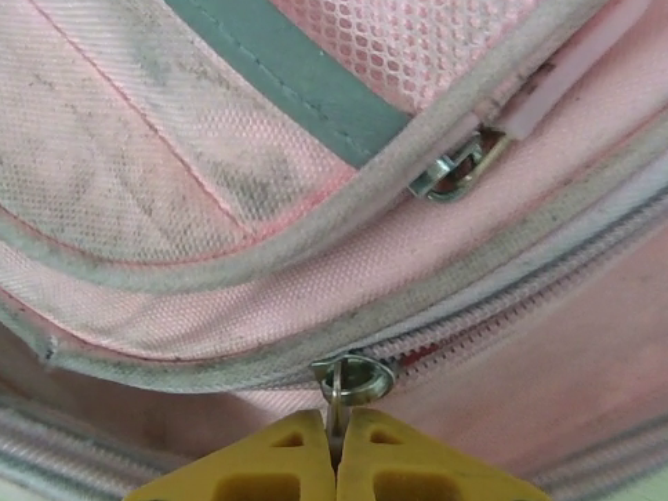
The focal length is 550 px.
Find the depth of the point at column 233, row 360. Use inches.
Around 4 in.
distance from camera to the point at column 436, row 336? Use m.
Around 0.09 m.
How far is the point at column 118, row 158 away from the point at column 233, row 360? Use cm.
Around 4 cm.
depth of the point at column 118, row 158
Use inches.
Around 4 in.
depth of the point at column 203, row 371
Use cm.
Around 10 cm.
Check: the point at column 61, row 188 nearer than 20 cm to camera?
Yep.
